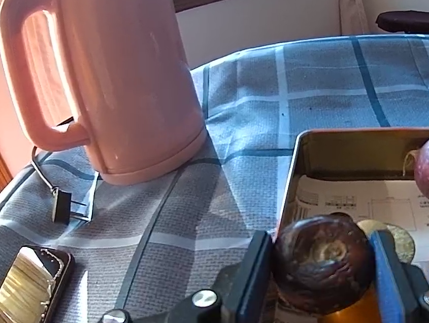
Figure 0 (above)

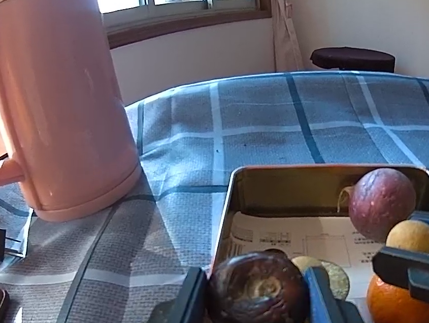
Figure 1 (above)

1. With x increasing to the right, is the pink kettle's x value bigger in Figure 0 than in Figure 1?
yes
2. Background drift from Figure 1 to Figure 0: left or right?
right
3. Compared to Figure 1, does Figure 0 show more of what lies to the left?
yes
